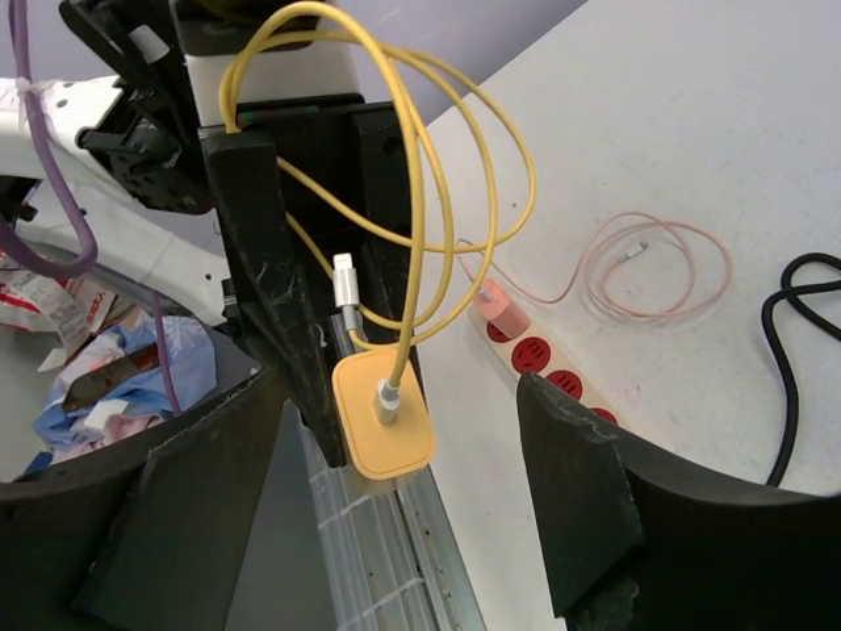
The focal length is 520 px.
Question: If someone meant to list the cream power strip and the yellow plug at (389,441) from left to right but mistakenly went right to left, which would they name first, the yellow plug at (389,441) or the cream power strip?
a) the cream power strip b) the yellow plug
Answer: a)

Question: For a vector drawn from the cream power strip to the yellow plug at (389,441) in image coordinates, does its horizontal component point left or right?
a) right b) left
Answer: b)

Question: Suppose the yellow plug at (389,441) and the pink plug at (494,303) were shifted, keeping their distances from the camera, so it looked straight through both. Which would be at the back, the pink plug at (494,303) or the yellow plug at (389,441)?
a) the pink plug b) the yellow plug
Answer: a)

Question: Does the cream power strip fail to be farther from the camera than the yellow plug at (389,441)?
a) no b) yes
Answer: a)

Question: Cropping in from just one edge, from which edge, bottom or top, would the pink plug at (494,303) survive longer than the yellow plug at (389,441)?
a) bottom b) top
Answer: a)

